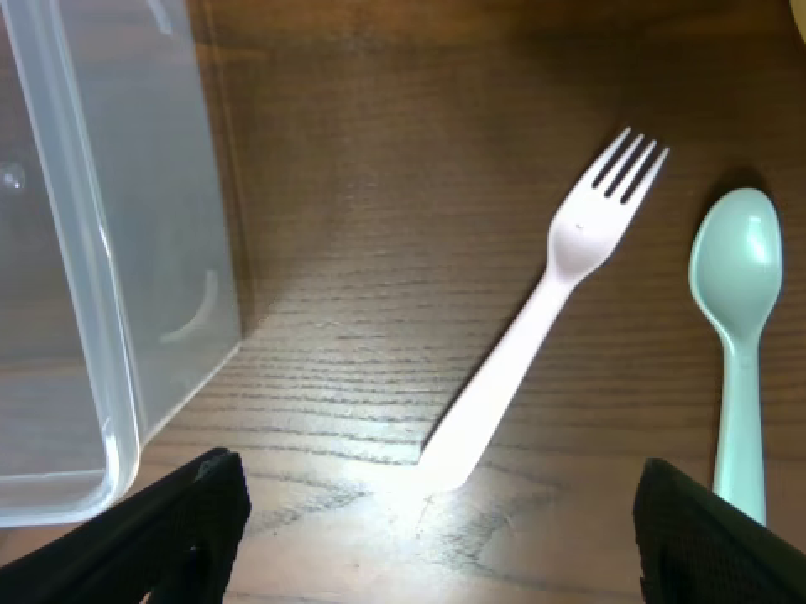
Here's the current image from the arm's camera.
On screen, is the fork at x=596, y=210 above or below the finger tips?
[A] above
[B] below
A

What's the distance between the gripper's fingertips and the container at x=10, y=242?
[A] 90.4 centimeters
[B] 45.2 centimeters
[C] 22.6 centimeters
C

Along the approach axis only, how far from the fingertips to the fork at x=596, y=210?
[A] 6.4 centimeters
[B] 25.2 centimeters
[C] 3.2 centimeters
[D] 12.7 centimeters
D

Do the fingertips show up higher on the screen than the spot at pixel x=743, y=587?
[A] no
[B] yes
B

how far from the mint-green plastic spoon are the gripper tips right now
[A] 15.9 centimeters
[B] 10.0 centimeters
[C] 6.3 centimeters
A

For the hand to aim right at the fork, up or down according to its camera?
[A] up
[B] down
A

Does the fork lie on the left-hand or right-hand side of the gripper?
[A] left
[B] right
B

